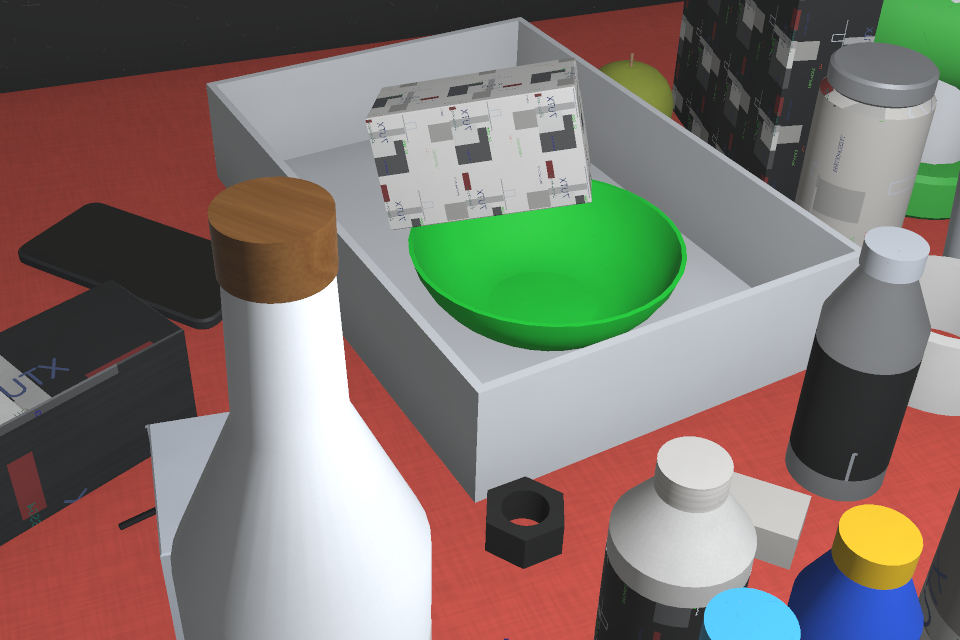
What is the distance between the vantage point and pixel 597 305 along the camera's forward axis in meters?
0.75

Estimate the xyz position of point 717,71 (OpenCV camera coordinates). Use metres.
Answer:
(0.176, -0.184, 0.883)

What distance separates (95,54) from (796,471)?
67.2 centimetres

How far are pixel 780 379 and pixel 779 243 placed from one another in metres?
0.09

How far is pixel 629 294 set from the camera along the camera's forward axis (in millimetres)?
753

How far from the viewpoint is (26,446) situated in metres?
0.58

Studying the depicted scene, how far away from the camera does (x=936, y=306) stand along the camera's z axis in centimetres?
74.6

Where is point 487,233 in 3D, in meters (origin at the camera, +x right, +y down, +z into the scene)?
(0.005, -0.057, 0.789)

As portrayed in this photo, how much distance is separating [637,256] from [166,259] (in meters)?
0.31

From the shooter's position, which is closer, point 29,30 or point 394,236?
point 394,236

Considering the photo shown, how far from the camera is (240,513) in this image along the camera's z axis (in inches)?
12.43

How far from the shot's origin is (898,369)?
57.9 centimetres

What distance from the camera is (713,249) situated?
2.642 ft

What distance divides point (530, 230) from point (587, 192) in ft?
0.31

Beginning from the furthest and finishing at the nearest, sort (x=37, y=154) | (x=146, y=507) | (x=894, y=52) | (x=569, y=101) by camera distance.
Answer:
(x=37, y=154) > (x=894, y=52) > (x=569, y=101) > (x=146, y=507)

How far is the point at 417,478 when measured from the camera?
63.7 centimetres
